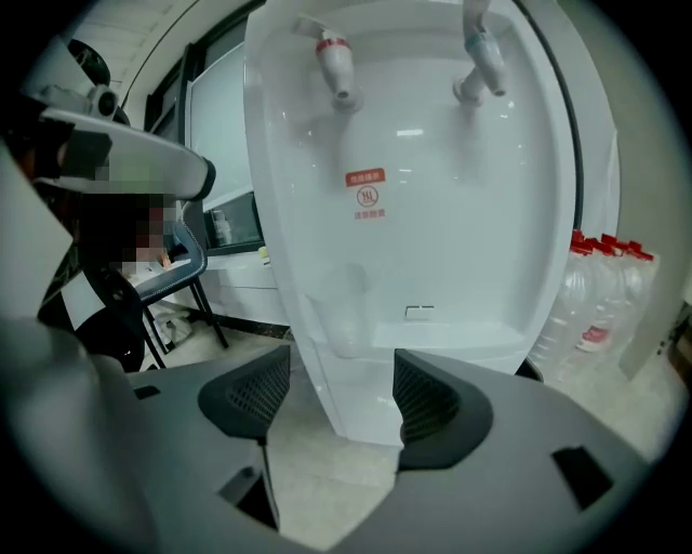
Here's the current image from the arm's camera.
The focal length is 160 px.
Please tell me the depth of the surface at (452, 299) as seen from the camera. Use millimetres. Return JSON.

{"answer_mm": 146}

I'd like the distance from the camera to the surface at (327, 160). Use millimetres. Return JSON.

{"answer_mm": 130}

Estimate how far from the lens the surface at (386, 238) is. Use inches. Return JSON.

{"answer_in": 5.7}

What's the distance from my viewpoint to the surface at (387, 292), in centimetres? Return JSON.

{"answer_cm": 16.2}

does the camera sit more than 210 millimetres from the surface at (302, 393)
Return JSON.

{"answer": true}

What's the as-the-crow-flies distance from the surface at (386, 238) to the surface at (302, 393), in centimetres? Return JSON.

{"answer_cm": 64.4}

